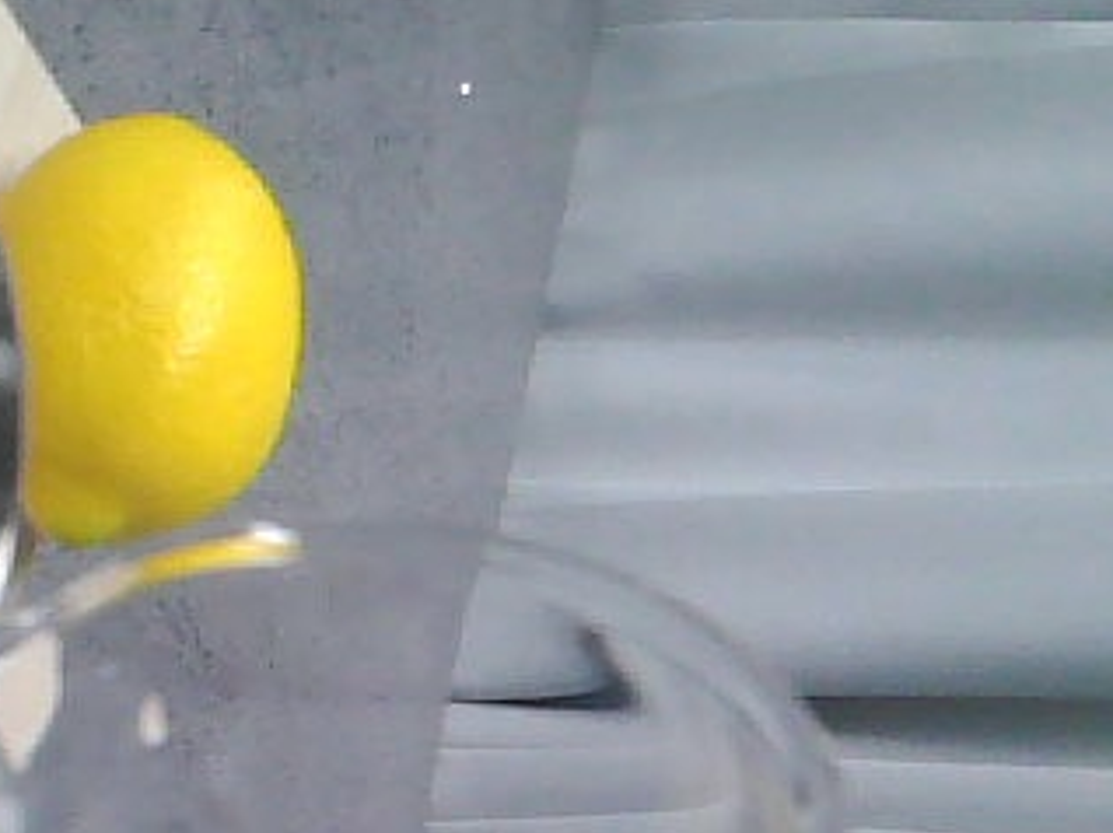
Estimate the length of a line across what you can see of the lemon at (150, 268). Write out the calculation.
True size ~ 7.7 cm
Edges: (136, 115), (175, 523)
Apparent size = sqrt((175 - 136)**2 + (523 - 115)**2) = 410 px
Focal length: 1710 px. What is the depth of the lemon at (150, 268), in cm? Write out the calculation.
Distance from the camera = focal length * true size / apparent size = 1710 * 7.7 / 410 = 32.1 cm
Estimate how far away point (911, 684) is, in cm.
65.2
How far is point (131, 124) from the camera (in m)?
0.326
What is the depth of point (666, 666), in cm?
10.1
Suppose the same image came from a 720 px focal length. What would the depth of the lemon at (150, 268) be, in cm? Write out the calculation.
Distance from the camera = focal length * true size / apparent size = 720 * 7.7 / 410 = 13.5 cm
